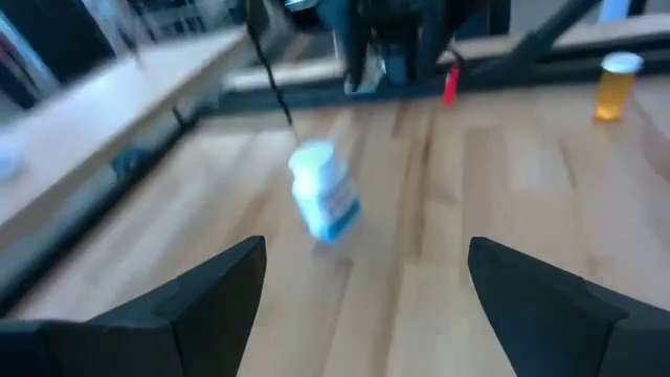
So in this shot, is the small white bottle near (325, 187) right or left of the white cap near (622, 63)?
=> left
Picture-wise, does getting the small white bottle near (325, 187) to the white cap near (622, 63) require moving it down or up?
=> up
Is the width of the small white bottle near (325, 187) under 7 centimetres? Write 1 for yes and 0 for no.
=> 1
